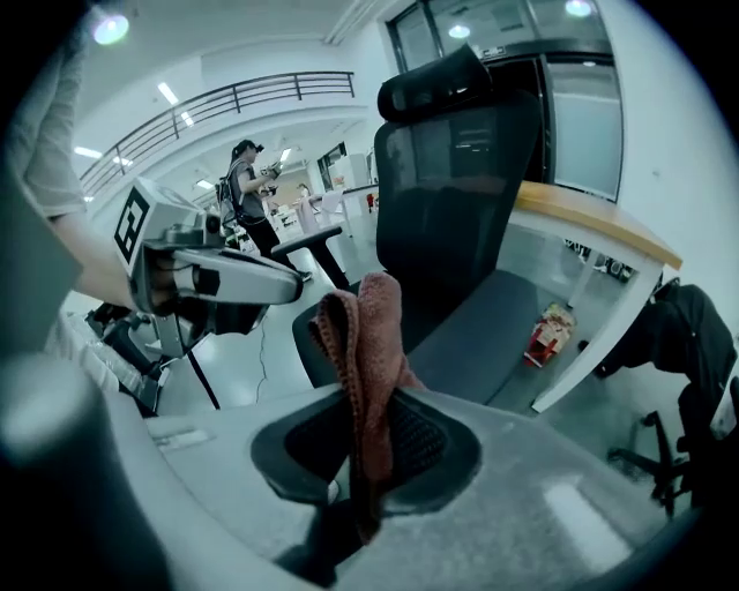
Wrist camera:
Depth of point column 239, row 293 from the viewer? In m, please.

I'd say 0.11 metres.

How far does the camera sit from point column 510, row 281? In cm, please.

That's 21 centimetres.

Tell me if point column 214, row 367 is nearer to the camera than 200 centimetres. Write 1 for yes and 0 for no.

1

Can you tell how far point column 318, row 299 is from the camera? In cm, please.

Maybe 148 centimetres.

